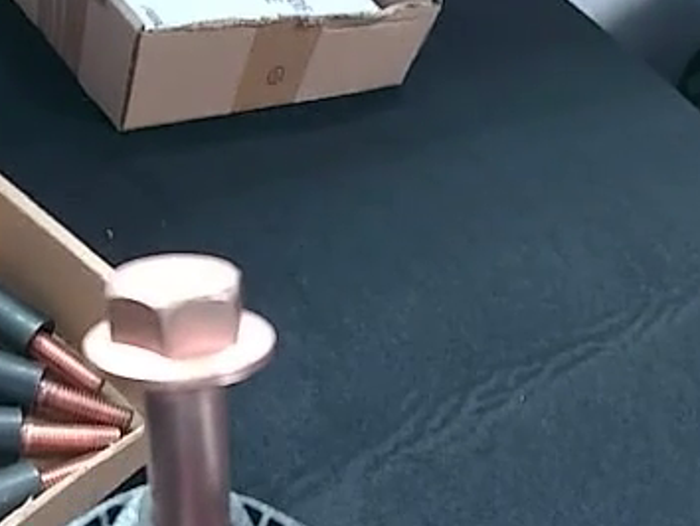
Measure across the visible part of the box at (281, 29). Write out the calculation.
Real span ≈ 20.2 cm
Opposite edges: (40, 29), (430, 29)
Span in pixels = 430 − 40 = 390 px
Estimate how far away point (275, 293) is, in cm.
38.1
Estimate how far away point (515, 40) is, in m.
0.616
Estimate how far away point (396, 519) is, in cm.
32.9
